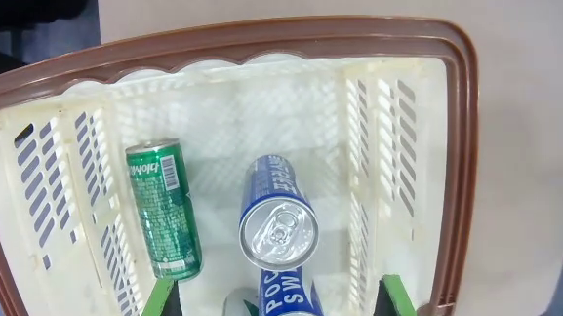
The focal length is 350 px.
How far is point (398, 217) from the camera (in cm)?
21.6
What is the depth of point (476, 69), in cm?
12.4
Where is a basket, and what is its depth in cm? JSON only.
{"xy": [364, 100], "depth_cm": 26.3}
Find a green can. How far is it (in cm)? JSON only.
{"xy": [156, 164], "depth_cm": 29.1}
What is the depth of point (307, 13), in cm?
30.1
